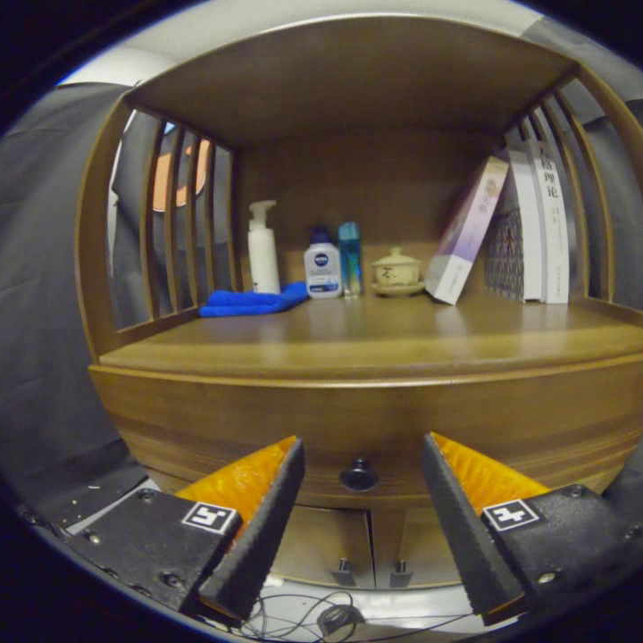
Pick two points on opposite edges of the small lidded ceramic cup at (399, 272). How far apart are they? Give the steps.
Actual size ≈ 7.3 cm
Endpoints: (373, 272), (421, 272)
Apparent size = 421 − 373 = 48 px
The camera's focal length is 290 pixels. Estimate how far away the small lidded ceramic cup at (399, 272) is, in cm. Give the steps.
Depth = focal length × actual size ÷ apparent size = 290 × 7.3 ÷ 48 = 44.1 cm
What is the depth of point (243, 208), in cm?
48.3
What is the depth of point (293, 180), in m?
0.46
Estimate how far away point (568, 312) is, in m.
0.27
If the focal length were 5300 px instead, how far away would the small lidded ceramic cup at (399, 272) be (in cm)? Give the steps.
Depth = focal length × actual size ÷ apparent size = 5300 × 7.3 ÷ 48 = 806.0 cm
